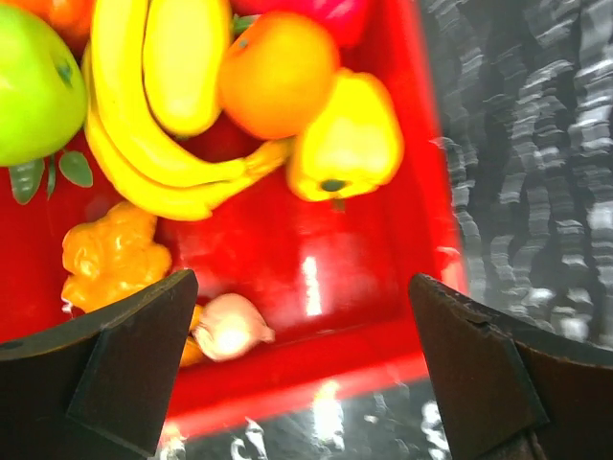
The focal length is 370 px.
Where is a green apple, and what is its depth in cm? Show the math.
Position in the image: (43, 96)
Opposite edges: (43, 21), (43, 156)
Span in the image = 156 - 21 = 135 px
True span ~ 7.0 cm
Distance = focal length * true span / span in the image = 370 * 7.0 / 135 = 19.2 cm
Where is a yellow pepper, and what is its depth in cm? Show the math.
Position in the image: (350, 152)
Opposite edges: (316, 201), (387, 91)
Span in the image = sqrt((387 - 316)**2 + (201 - 91)**2) = 131 px
True span ~ 9.3 cm
Distance = focal length * true span / span in the image = 370 * 9.3 / 131 = 26.3 cm
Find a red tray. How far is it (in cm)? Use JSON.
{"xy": [327, 273], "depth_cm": 31.0}
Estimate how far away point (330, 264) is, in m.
0.311
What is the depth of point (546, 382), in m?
0.067
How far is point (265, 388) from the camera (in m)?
0.234
